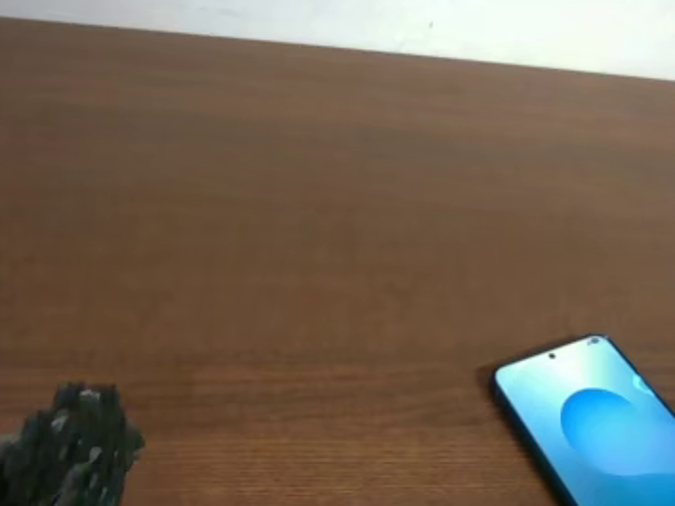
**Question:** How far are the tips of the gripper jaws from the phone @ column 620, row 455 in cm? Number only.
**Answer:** 22.0

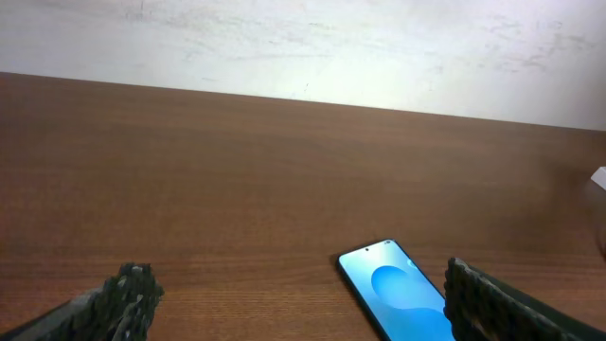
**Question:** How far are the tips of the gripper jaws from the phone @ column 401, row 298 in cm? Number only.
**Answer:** 21.9

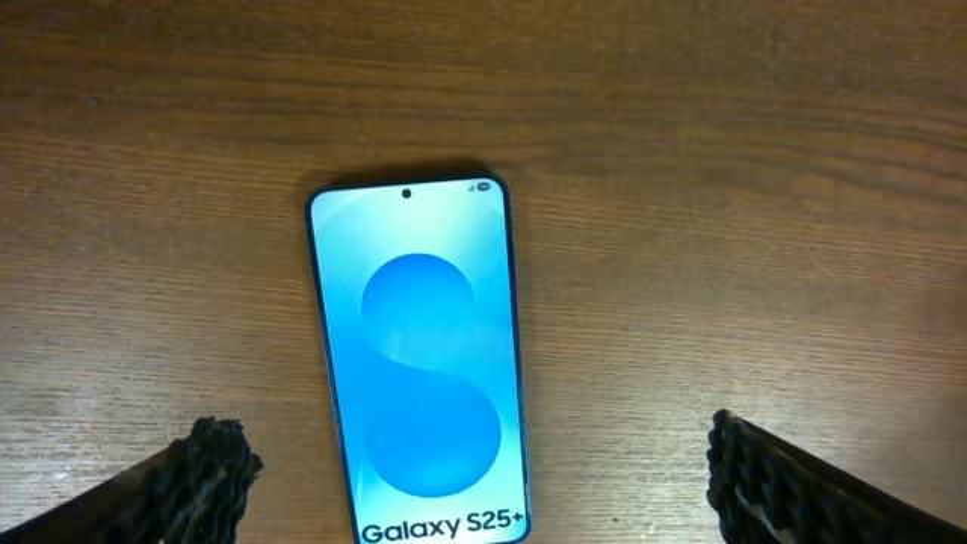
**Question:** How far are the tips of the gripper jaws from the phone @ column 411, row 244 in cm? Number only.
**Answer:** 10.4

